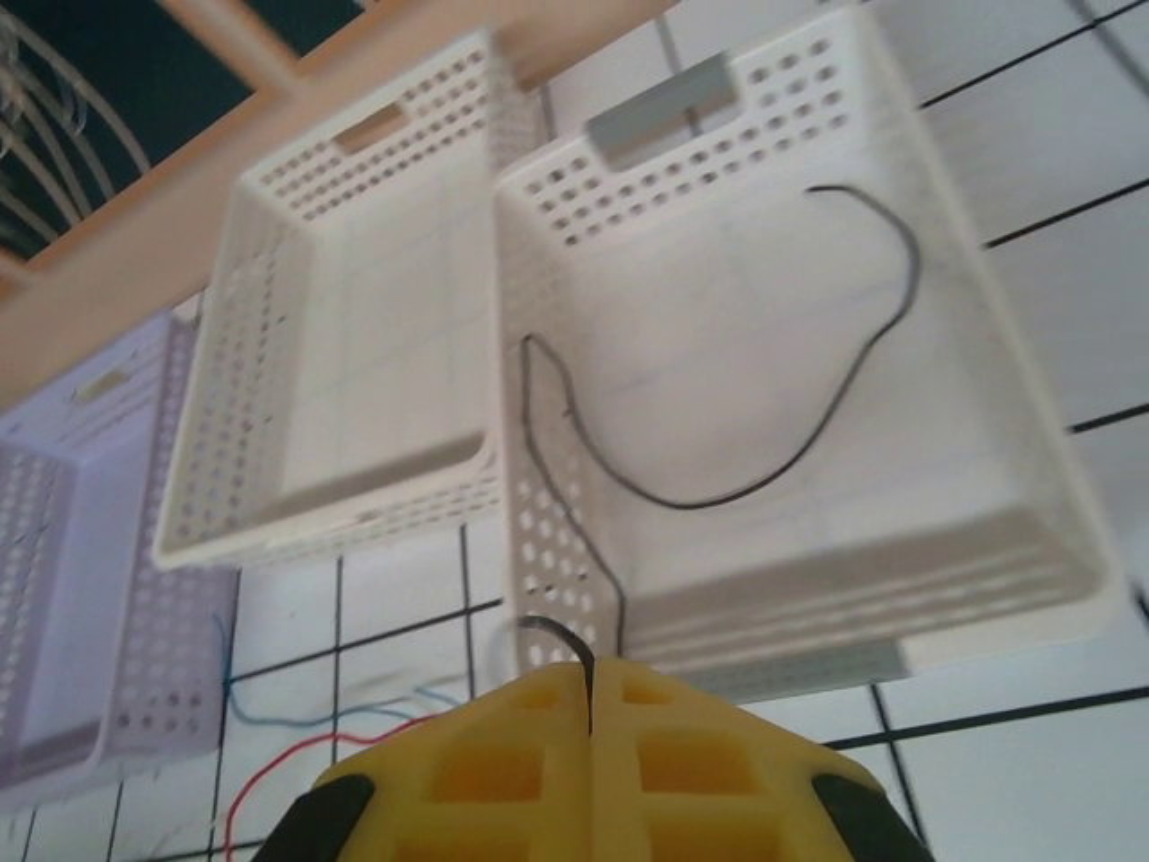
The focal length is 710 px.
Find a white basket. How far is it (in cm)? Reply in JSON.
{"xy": [708, 297], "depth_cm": 39.8}
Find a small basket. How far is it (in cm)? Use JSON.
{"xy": [74, 466], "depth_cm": 67.2}
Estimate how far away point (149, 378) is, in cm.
59.6
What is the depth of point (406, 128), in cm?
53.7
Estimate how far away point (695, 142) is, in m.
0.384
